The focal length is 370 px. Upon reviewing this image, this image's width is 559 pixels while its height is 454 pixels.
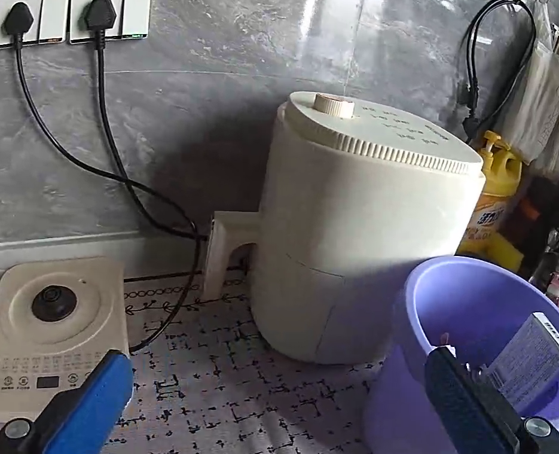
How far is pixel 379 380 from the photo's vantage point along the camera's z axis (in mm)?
306

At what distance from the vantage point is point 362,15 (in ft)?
1.362

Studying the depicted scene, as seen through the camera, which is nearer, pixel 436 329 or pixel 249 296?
pixel 436 329

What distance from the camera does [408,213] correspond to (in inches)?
11.43

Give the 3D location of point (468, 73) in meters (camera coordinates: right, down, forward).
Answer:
(0.304, -0.253, 0.504)

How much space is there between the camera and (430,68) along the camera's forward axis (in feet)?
1.618

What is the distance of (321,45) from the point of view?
42.2cm

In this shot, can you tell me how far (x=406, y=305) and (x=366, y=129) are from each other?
0.489 ft

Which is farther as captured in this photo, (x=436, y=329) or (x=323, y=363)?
(x=323, y=363)

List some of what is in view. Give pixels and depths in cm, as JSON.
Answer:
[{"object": "cream air fryer", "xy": [360, 224], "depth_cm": 29.3}, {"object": "cream hotplate", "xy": [52, 339], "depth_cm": 31.8}, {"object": "small box", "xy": [534, 356], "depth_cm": 25.9}, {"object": "purple bucket", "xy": [408, 441], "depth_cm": 25.0}]

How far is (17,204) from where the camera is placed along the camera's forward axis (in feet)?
1.226

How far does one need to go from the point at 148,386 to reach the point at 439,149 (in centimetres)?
35.8

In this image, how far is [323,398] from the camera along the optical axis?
35.7cm

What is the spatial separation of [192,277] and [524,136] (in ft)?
1.992

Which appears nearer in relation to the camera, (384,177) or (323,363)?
(384,177)

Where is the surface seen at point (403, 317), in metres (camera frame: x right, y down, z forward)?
(0.089, 0.064, 0.248)

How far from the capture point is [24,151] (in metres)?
0.347
